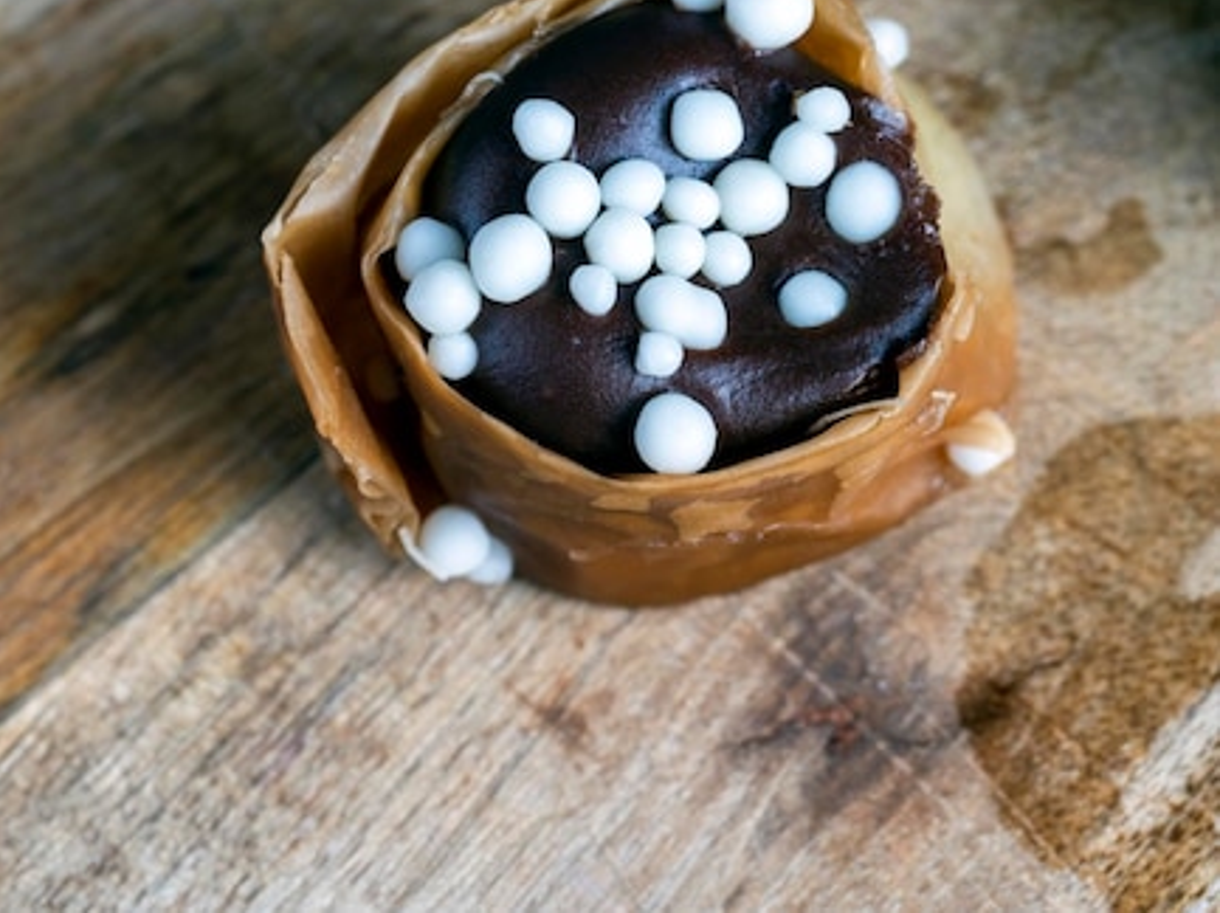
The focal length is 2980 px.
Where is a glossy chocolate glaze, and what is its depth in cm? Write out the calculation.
Location: (756, 350)
Edge pixels: (457, 136), (908, 350)
Span in pixels = sqrt((908 - 457)^2 + (350 - 136)^2) = 499 px
Actual span ≈ 4.2 cm
Depth = focal length * actual span / span in pixels = 2980 * 4.2 / 499 = 25.1 cm
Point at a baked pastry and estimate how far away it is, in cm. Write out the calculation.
Location: (649, 280)
Edge pixels: (294, 359), (987, 207)
Span in pixels = sqrt((987 - 294)^2 + (359 - 207)^2) = 709 px
Actual span ≈ 6.1 cm
Depth = focal length * actual span / span in pixels = 2980 * 6.1 / 709 = 25.6 cm
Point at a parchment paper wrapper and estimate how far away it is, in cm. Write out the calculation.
Location: (545, 486)
Edge pixels: (269, 255), (996, 401)
Span in pixels = sqrt((996 - 269)^2 + (401 - 255)^2) = 742 px
Actual span ≈ 6.6 cm
Depth = focal length * actual span / span in pixels = 2980 * 6.6 / 742 = 26.5 cm
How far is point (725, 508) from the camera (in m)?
0.256
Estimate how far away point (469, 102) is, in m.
0.264
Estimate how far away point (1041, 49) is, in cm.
29.3
